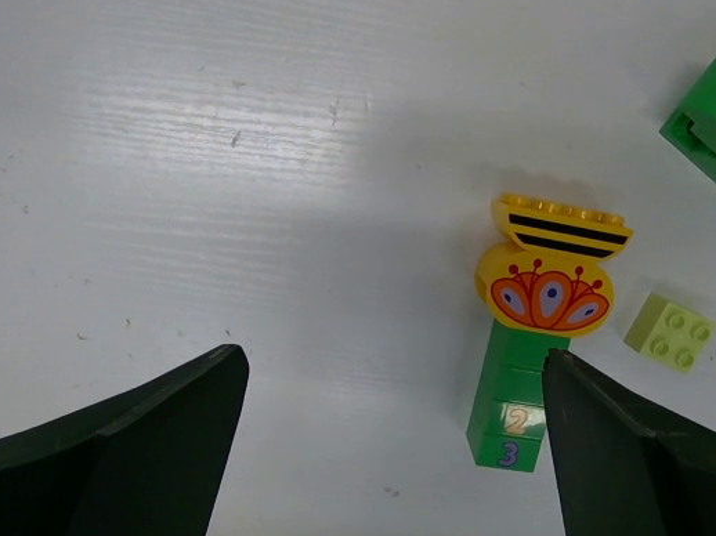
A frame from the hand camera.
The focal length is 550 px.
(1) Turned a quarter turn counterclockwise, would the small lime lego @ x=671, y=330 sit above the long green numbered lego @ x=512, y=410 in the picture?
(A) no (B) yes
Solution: B
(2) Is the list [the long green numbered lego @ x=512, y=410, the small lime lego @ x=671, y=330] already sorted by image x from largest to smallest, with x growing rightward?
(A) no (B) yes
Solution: A
